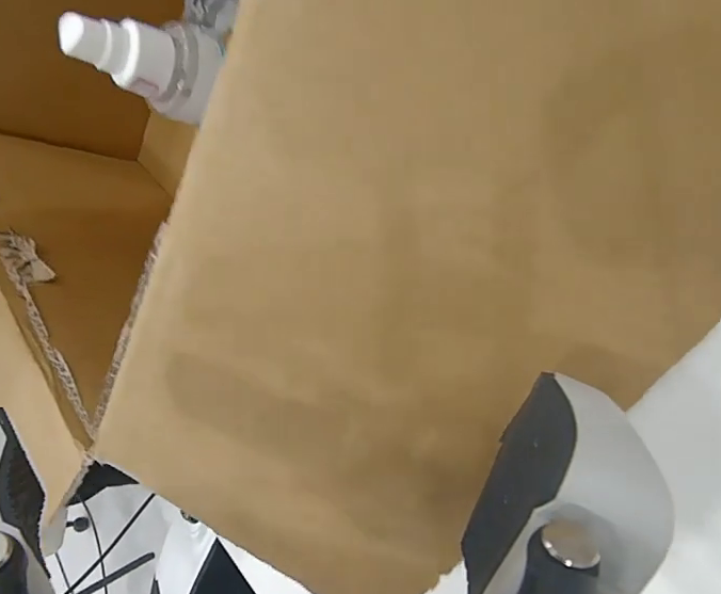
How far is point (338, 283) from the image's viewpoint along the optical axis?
5.78 inches

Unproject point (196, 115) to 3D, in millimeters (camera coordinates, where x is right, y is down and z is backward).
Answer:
(-78, -84, -246)

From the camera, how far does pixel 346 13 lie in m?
0.120

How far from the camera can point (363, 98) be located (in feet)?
0.421

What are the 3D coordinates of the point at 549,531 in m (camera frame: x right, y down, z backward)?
(0.028, 0.035, -0.076)

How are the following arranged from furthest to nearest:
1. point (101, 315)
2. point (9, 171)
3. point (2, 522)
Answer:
point (9, 171), point (101, 315), point (2, 522)

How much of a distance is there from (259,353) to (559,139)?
9.9cm

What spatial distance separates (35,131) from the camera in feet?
1.195

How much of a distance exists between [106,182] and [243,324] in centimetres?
27.3

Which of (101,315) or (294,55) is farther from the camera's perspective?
(101,315)

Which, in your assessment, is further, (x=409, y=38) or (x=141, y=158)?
(x=141, y=158)

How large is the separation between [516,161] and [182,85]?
0.162 m

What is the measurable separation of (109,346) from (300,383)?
0.112m

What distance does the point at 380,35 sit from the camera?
0.123 metres

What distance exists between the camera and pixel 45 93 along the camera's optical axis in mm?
356

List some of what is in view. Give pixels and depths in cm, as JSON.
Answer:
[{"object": "bottle", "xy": [121, 49], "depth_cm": 21.3}]

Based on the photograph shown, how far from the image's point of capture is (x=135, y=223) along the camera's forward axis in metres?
0.328

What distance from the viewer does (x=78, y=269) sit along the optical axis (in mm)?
254
